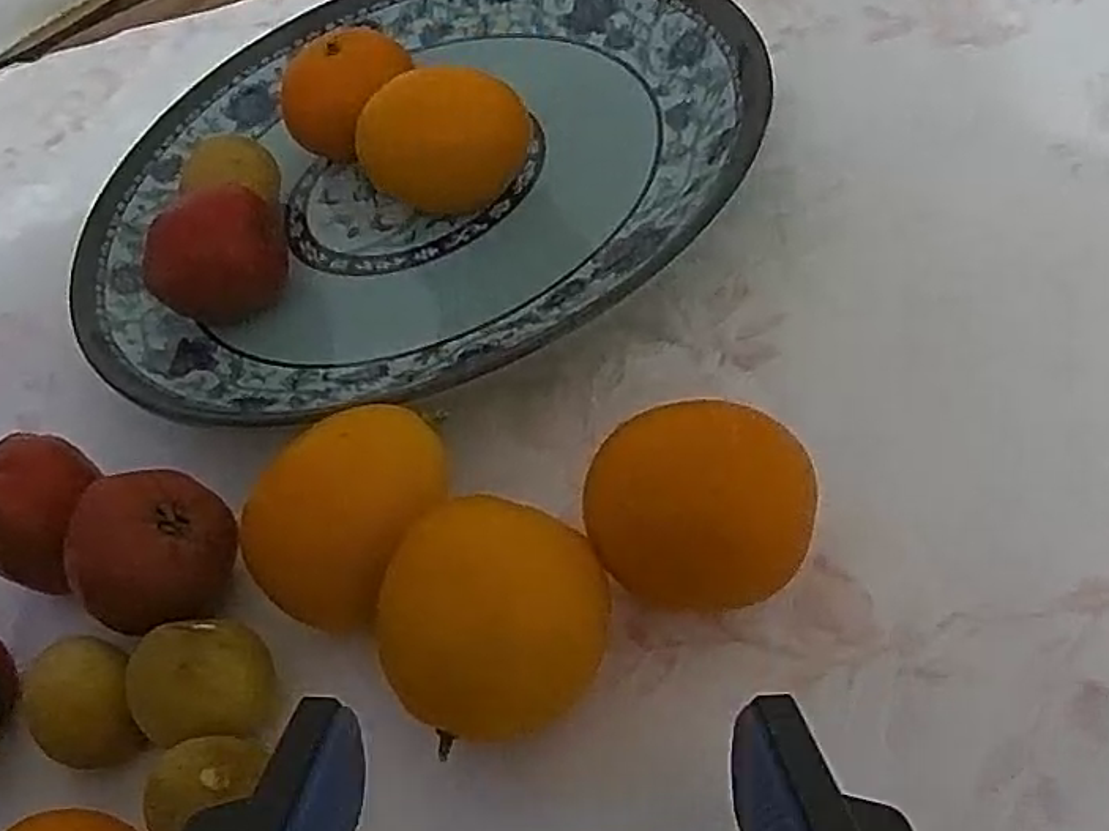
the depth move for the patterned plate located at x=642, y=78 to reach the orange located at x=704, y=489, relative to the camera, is closer
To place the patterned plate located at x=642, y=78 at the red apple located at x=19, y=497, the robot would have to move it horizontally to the left in the image.
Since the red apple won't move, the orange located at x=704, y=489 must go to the left in the image to meet it.
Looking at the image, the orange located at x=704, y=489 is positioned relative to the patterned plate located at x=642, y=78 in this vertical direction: down.
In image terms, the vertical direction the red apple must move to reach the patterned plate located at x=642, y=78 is up.
